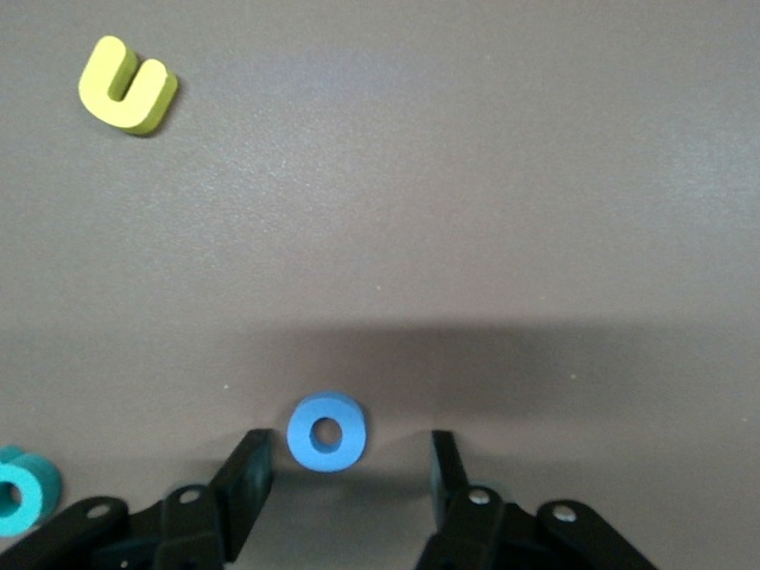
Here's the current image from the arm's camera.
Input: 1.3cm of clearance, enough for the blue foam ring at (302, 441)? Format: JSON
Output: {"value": false}
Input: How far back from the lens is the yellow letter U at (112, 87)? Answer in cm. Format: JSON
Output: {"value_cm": 14.1}
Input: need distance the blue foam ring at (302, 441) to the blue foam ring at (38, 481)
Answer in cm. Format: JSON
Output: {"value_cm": 8.5}
